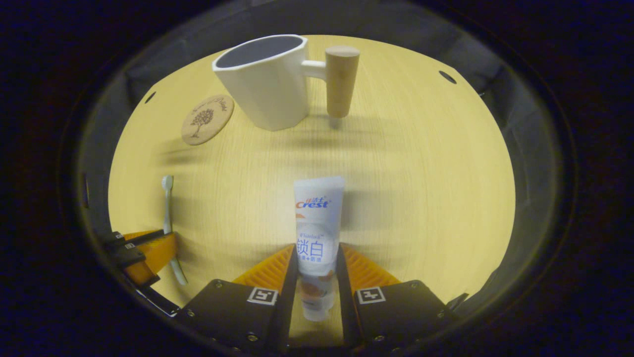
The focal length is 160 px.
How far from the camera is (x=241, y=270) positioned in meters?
0.131

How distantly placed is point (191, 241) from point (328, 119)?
0.763 feet

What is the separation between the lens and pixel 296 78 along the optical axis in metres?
0.100

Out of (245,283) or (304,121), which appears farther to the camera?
(304,121)

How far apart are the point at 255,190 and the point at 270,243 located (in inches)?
2.37

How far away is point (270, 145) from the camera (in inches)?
6.23

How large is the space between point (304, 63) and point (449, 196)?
0.707 ft

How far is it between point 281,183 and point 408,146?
147mm

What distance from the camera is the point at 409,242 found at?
0.441 feet

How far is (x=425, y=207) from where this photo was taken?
0.464ft

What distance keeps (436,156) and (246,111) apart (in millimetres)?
221

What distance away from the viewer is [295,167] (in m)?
0.153

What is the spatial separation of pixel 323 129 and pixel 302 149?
3.5 centimetres

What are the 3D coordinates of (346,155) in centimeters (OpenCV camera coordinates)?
(2.9, -3.1, 15.4)

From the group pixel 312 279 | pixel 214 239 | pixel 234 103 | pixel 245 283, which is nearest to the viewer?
pixel 245 283

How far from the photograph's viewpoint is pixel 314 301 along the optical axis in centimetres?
10.9

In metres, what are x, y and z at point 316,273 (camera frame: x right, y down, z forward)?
(-0.001, 0.086, 0.112)

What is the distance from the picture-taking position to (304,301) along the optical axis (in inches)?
4.43

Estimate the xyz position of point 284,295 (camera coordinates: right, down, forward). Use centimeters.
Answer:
(-1.9, 7.4, 6.8)

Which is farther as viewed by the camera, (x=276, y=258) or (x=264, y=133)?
(x=264, y=133)

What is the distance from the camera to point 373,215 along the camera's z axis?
0.464ft

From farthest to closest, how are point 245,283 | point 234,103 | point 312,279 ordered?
point 234,103
point 312,279
point 245,283

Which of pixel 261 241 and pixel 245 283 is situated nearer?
pixel 245 283
